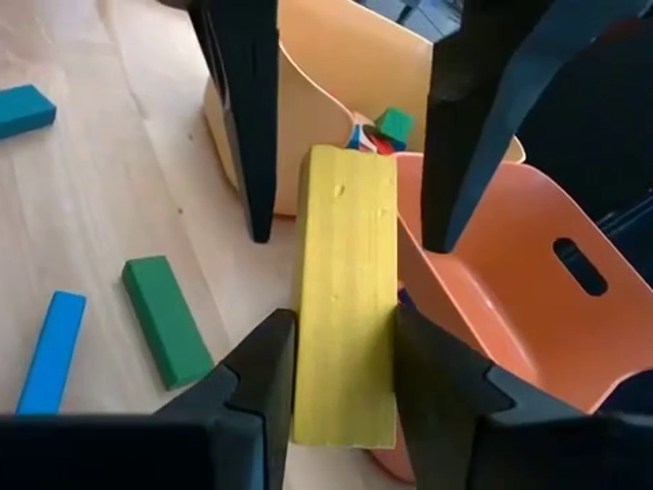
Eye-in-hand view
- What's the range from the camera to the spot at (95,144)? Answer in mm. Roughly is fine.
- 292 millimeters.
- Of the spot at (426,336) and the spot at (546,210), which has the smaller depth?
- The spot at (426,336).
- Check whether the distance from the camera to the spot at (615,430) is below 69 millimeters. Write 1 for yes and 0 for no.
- 1
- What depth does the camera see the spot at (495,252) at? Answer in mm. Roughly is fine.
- 452 millimeters.
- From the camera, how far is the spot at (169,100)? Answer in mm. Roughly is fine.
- 365 millimeters.
